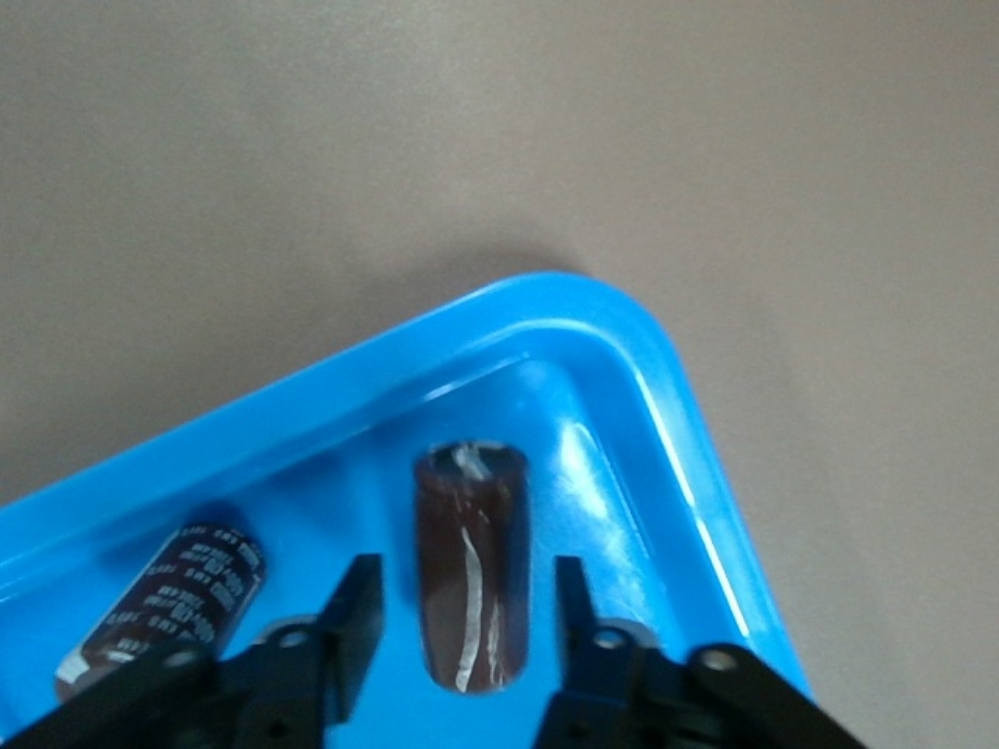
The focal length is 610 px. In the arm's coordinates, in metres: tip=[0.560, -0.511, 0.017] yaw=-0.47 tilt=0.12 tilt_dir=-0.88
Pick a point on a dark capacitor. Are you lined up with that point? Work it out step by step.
Dark capacitor: at (469, 565)
Spot straight below the gripper: (466, 609)
Offset right in the image ~ 0.000 m
Offset up in the image ~ 0.025 m
Image right, in the arm's axes = (cos(yaw), sin(yaw)) = (cos(-0.47), sin(-0.47)) = (0.892, -0.453)
Image up, in the arm's axes = (-sin(yaw), cos(yaw)) = (0.453, 0.892)
Move = offset right * image right + offset up * image up = 0.000 * (0.892, -0.453) + 0.025 * (0.453, 0.892) = (0.011, 0.022) m
New position = tip + move = (0.560, -0.511) + (0.011, 0.022) = (0.571, -0.489) m
Length of the move = sqrt(0.011**2 + 0.022**2) = 0.025 m
Lined up (within 0.02 m)? 0.025 >= 0.02, so no
